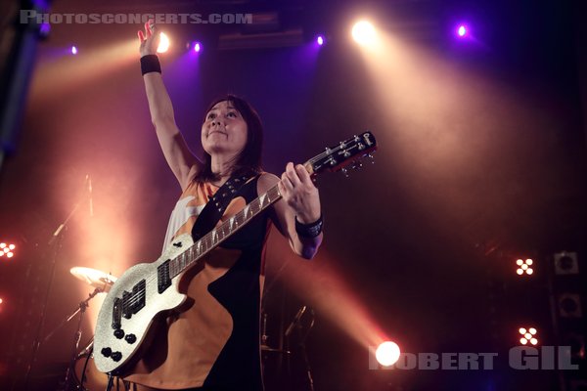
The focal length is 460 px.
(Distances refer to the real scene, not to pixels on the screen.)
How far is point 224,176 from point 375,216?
13.3 ft

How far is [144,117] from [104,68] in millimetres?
941

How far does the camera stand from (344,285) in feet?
22.1

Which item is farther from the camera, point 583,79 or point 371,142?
point 583,79

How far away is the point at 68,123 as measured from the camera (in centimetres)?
660

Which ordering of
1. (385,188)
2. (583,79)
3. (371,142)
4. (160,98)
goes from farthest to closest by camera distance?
(385,188)
(583,79)
(160,98)
(371,142)

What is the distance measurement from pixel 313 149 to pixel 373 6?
2.09 m

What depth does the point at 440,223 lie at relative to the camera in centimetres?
674

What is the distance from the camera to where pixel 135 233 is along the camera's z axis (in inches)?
249

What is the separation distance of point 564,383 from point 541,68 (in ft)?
13.5

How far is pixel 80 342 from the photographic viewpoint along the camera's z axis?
230 inches

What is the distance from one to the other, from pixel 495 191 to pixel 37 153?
6543mm

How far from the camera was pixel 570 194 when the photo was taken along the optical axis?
641 centimetres

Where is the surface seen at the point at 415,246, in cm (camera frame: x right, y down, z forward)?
(181, 76, 678)

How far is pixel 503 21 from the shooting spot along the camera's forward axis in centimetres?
621

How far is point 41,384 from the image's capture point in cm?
525

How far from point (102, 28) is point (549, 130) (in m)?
6.51

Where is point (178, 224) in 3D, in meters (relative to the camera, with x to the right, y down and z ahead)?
(-0.77, 0.19, 3.07)

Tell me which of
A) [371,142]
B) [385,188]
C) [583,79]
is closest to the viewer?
[371,142]

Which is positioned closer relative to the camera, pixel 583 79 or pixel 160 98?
pixel 160 98

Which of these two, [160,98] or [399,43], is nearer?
[160,98]

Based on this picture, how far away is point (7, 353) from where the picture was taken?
18.2ft

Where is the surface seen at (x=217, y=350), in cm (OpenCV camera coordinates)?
(-40, 82, 242)
